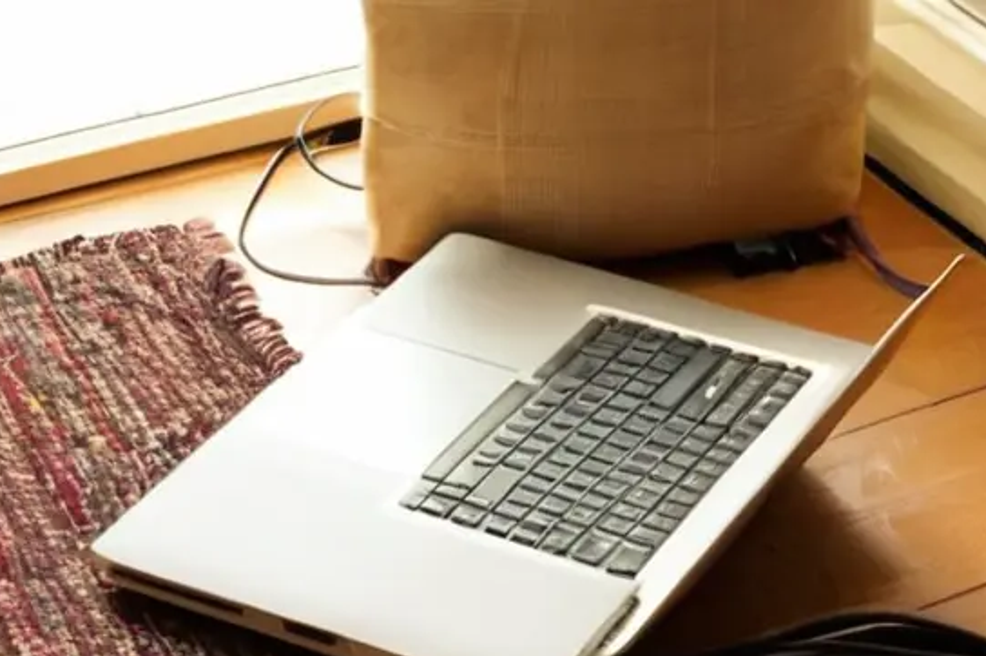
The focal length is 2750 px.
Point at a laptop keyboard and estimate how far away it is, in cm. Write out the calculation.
Position in the image: (611, 446)
Endpoints: (408, 508), (807, 370)
Size in pixels = √((807 − 408)² + (508 − 370)²) = 422 px
Physical size ≈ 22.2 cm
Distance = focal length × physical size ÷ size in pixels = 2750 × 22.2 ÷ 422 = 144.7 cm
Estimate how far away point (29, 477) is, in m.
1.52
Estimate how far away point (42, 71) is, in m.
1.93
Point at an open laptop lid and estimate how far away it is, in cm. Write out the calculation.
Position in the image: (878, 359)
Endpoints: (798, 459), (963, 254)
Size in pixels = √((963 − 798)² + (459 − 254)²) = 263 px
Physical size ≈ 13.3 cm
Distance = focal length × physical size ÷ size in pixels = 2750 × 13.3 ÷ 263 = 139.1 cm
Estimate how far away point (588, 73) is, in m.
1.57
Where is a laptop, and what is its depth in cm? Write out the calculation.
Position in the image: (492, 473)
Endpoints: (115, 582), (956, 263)
Size in pixels = √((956 − 115)² + (582 − 263)²) = 899 px
Physical size ≈ 46.9 cm
Distance = focal length × physical size ÷ size in pixels = 2750 × 46.9 ÷ 899 = 143.5 cm
